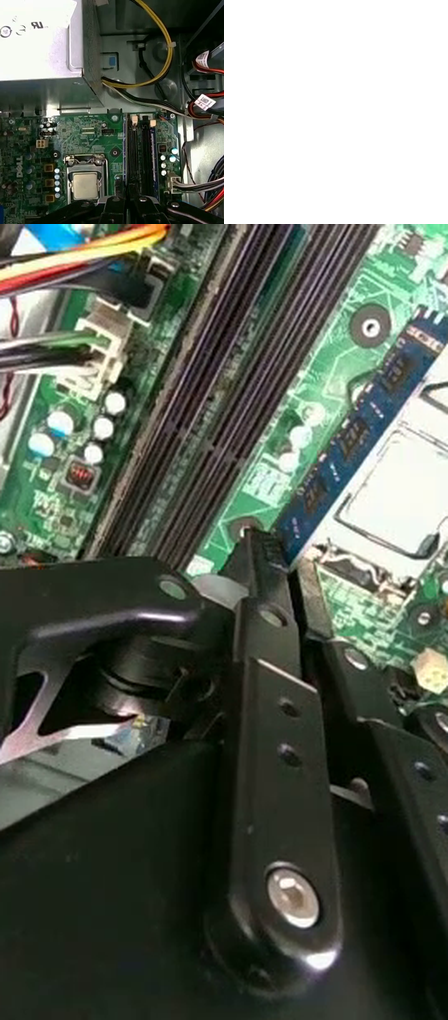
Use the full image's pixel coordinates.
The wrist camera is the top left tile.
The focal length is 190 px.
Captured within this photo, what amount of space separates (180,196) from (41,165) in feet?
0.578

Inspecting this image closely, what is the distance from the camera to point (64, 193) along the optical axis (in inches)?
8.95

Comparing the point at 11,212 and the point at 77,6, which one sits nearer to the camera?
the point at 77,6

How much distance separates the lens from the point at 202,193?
20.8cm

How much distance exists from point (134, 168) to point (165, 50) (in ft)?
0.532

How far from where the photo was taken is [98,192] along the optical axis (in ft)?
0.733

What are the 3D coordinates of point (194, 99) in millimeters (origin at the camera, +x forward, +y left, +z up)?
(174, -79, 12)

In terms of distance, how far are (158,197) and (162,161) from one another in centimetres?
4.0

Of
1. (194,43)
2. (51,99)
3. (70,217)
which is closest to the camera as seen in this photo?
(70,217)

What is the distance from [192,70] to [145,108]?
76 millimetres

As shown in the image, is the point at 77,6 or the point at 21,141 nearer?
the point at 77,6

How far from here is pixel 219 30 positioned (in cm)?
16.5

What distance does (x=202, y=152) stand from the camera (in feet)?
0.796

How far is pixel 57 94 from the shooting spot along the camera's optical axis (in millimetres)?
141

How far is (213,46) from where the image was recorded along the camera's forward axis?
0.174 metres

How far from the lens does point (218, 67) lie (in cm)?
20.7

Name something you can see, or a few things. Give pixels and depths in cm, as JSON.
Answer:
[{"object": "silver power supply", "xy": [21, 42], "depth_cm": 9.8}]

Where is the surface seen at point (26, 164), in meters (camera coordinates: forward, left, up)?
(0.234, 0.110, -0.066)
